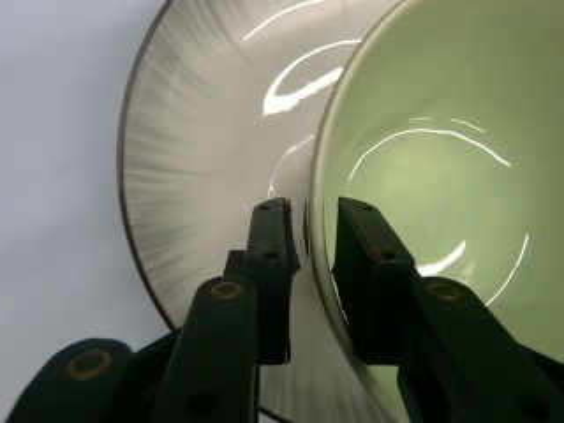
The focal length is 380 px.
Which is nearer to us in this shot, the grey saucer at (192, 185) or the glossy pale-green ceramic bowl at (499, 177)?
the grey saucer
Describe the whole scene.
A glossy light green bowl sits over a pale plate with a dark rim and streaky markings, on a plain whitish surface. The two black fingers of a gripper reach in from the bottom, one on each side of the bowl's rim. Bright reflections show on both the bowl and the plate.
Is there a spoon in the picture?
No, there is no spoon in view.
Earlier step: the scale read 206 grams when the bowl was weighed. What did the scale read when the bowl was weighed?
The scale read 206 grams.
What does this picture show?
A black gripper has its fingers on either side of the rim of a light green bowl, with a pale dark-rimmed plate beneath it.
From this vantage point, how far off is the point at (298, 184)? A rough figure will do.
Looks like 15 cm.
